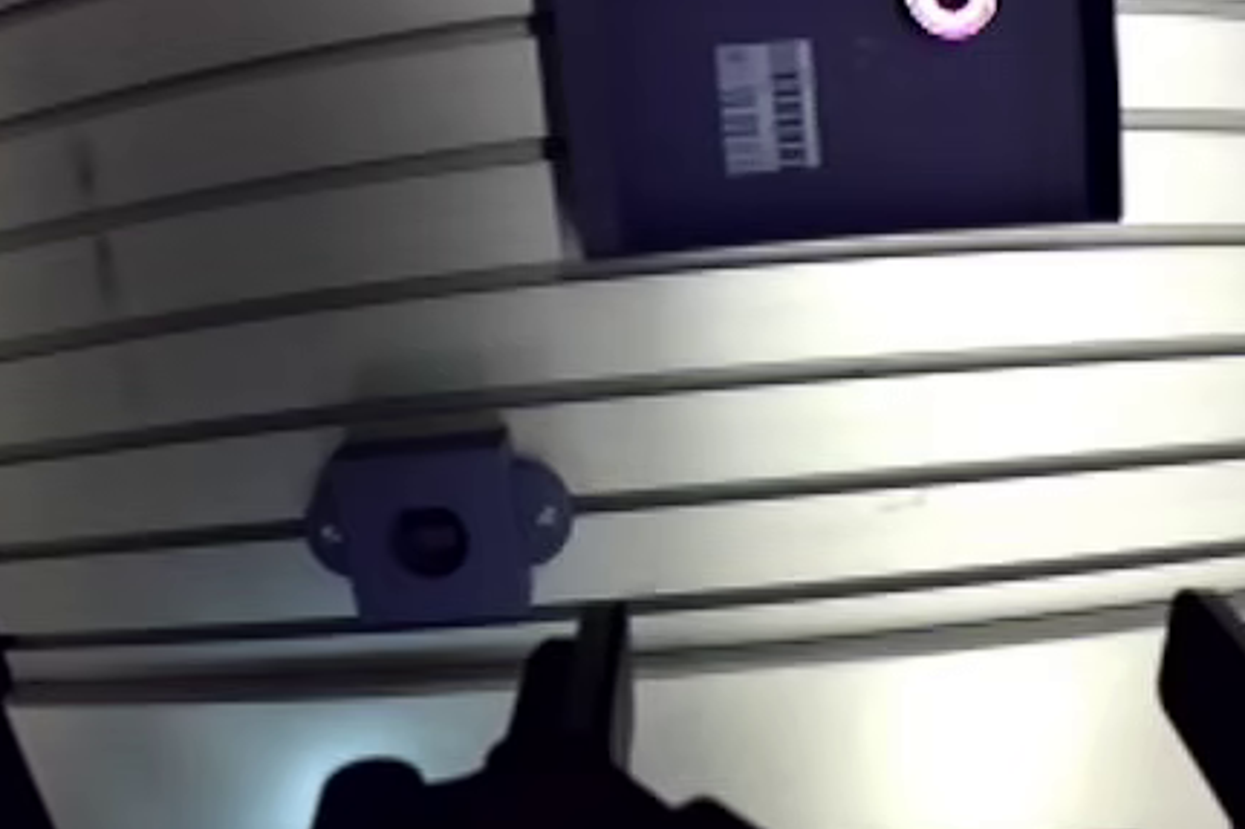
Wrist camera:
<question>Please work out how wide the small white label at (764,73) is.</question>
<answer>Looks like 3.7 centimetres.</answer>
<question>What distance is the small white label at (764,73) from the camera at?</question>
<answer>Roughly 40.1 centimetres.</answer>
